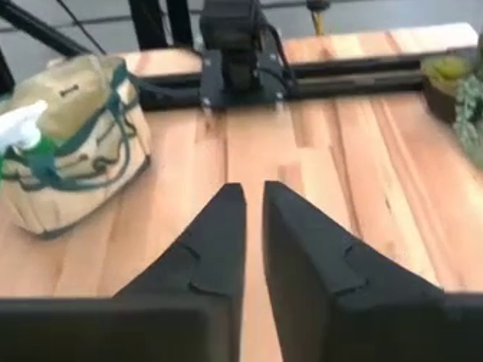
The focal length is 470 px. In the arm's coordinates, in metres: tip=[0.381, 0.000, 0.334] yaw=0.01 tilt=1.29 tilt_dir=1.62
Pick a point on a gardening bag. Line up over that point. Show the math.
Gardening bag: at (56, 188)
Going straight down, the gripper lands: below the picture
Offset right in the picture ≈ -0.201 m
Offset up in the picture ≈ 0.270 m
Picture right, in the arm's axes = (cos(yaw), sin(yaw)) = (cos(0.01), sin(0.01)) = (1.000, 0.010)
Picture up, in the arm's axes = (-sin(yaw), cos(yaw)) = (-0.010, 1.000)
Move = offset right × picture right + offset up × picture up = -0.201 × (1.000, 0.010) + 0.270 × (-0.010, 1.000) = (-0.204, 0.268) m
Goal = tip + move = (0.381, 0.000) + (-0.204, 0.268) = (0.177, 0.268) m
Length of the move = √((-0.204)² + 0.268²) = 0.337 m
Lined up to begin with (within 0.02 m)? 0.337 ≥ 0.02, so no
